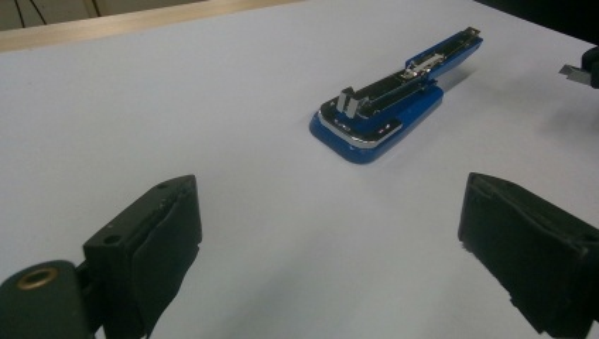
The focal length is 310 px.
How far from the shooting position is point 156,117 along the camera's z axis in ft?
0.743

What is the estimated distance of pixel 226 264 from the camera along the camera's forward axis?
0.518 ft

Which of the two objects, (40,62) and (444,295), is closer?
(444,295)

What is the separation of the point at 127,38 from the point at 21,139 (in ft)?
0.486

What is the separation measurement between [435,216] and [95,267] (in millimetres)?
185

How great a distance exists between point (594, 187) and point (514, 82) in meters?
0.147

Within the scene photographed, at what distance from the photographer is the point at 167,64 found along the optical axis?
276mm

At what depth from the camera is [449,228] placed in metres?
0.190

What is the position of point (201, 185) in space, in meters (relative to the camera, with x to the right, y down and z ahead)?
(-0.061, 0.010, 0.190)

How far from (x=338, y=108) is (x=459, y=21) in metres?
0.345

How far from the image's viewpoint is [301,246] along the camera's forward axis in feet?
0.557

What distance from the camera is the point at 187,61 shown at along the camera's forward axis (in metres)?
0.284

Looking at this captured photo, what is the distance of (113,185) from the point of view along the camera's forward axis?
182mm

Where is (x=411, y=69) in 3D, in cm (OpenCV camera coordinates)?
(9.4, -8.4, 25.7)

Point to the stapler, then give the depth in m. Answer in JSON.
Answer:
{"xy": [396, 99], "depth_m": 0.236}

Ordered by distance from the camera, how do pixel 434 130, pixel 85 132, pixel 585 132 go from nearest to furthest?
1. pixel 85 132
2. pixel 434 130
3. pixel 585 132

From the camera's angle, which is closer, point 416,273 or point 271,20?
point 416,273

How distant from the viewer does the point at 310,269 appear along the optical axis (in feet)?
0.530
